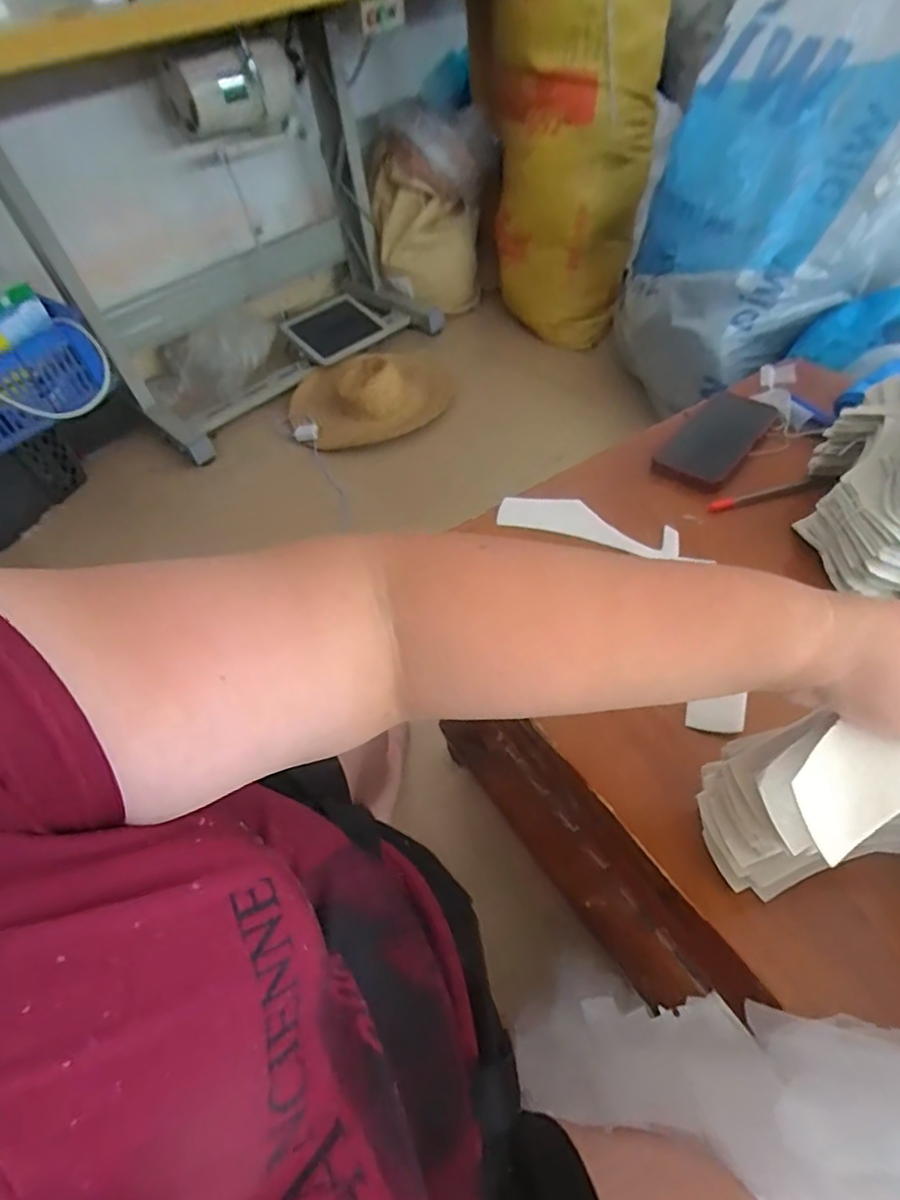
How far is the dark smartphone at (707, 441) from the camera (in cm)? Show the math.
Edge pixels: (750, 398), (678, 481)
Physical size across the line of sight: about 12.1 cm
Size in the image = sqrt((750 - 678)^2 + (481 - 398)^2) = 110 px
Focal length: about 580 px
Distance = focal length * physical size / size in the image = 580 * 12.1 / 110 = 63.8 cm
